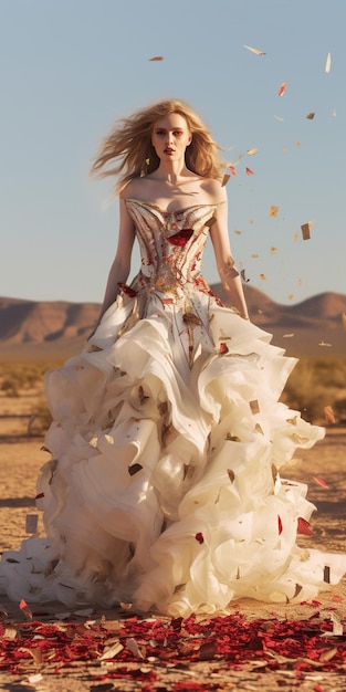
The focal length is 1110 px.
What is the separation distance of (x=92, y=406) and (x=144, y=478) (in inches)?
26.3

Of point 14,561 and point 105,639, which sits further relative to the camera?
point 14,561

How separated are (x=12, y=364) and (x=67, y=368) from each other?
184ft

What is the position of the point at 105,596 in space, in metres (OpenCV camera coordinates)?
(-0.38, 1.40, 6.21)

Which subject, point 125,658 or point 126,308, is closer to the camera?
point 125,658

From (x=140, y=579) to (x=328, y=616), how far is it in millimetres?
1076

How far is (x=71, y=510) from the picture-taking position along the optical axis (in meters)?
6.17

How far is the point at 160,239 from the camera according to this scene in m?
6.51

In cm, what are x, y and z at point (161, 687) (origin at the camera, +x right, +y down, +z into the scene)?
(-5, 139, 453)

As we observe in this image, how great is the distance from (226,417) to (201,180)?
5.16 ft

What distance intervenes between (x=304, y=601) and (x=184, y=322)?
1789mm

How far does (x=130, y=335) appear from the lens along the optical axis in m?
6.14

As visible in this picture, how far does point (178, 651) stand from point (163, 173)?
293cm

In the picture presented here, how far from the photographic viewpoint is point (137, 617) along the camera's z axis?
584cm

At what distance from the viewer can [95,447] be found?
237 inches

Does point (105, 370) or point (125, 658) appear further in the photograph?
point (105, 370)

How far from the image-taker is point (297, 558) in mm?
6625

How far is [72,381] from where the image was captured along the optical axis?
6320mm

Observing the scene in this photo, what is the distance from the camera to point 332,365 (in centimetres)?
4069

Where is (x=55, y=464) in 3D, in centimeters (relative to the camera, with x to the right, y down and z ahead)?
(-68, 69, 641)

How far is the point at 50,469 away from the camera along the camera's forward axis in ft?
21.3
